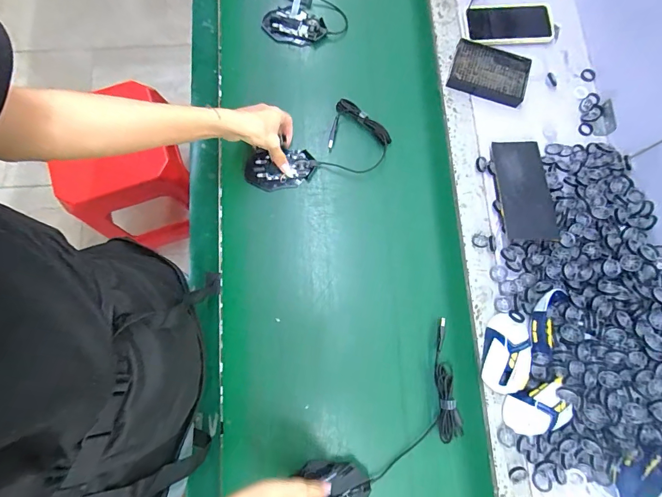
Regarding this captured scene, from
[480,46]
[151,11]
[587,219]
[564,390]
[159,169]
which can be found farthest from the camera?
[151,11]

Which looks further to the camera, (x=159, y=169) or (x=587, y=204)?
(x=159, y=169)

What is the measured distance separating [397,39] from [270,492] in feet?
2.53

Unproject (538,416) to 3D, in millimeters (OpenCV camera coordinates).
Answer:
(300, 243, 519)

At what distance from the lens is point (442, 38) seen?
0.67m

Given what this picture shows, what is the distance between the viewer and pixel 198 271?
57.6 centimetres

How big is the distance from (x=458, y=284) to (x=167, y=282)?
1.413 ft

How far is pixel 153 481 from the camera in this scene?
0.39 meters

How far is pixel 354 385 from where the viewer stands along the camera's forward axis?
1.798 ft

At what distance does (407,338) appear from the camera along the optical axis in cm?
56.3

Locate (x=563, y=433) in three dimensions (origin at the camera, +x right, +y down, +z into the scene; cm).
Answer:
(34.0, 27.1, 52.5)

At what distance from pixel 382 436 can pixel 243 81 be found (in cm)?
68.2

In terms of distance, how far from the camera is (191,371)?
17.23 inches

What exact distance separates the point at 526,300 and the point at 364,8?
2.078 feet

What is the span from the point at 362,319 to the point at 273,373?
0.16 m

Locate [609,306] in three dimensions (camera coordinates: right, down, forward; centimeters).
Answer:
(40.5, 8.4, 52.2)

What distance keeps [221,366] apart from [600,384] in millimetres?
555

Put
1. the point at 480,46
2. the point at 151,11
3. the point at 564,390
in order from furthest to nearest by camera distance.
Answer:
the point at 151,11 → the point at 480,46 → the point at 564,390

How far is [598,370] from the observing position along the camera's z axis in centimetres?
51.0

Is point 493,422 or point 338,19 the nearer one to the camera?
point 493,422

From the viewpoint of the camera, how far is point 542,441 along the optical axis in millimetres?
530

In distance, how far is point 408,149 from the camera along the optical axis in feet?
2.13

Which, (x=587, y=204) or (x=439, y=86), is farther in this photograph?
(x=439, y=86)
